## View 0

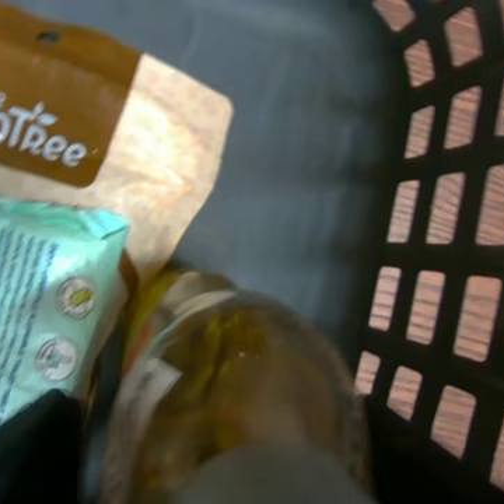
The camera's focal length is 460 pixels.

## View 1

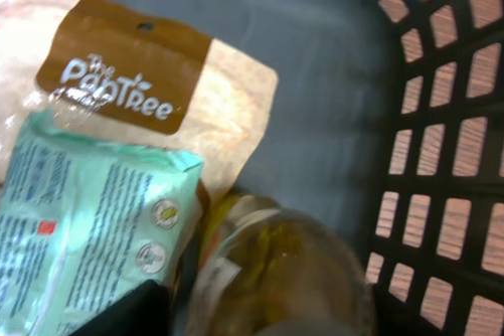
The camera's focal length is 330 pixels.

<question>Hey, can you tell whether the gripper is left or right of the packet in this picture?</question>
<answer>right</answer>
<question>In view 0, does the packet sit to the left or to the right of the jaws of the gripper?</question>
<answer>left</answer>
